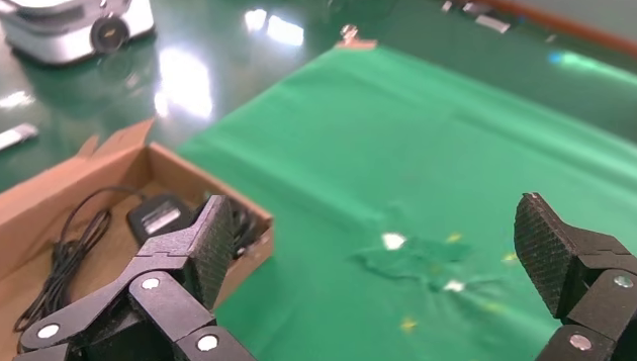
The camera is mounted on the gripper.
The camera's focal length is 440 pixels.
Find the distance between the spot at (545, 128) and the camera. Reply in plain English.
The estimated depth of the spot at (545, 128) from the camera is 640 mm.
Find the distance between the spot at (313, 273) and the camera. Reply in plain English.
The estimated depth of the spot at (313, 273) from the camera is 437 mm.
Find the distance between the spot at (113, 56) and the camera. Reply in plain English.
The estimated depth of the spot at (113, 56) from the camera is 2222 mm.
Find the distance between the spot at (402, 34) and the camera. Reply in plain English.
The estimated depth of the spot at (402, 34) from the camera is 2645 mm.
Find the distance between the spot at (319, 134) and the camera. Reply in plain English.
The estimated depth of the spot at (319, 134) from the camera is 593 mm.
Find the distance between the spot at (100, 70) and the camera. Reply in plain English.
The estimated depth of the spot at (100, 70) from the camera is 2121 mm.
